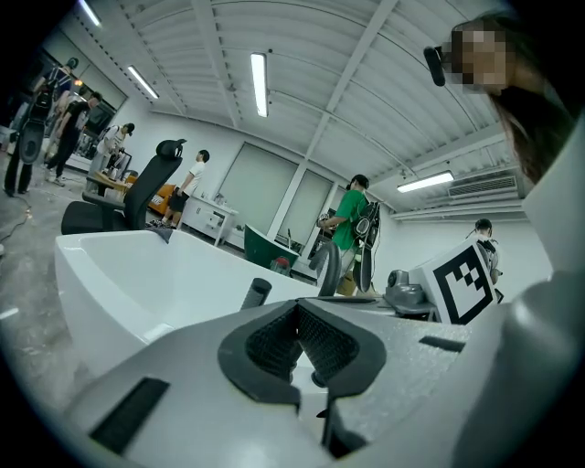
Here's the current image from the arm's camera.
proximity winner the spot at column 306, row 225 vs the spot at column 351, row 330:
spot at column 351, row 330
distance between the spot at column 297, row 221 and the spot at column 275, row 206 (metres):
0.7
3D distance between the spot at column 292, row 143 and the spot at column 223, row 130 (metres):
1.9
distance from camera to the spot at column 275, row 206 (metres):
3.3
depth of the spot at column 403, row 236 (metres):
3.3
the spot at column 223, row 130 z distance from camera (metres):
2.9
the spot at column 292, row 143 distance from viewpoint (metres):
3.0
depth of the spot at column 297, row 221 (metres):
3.4
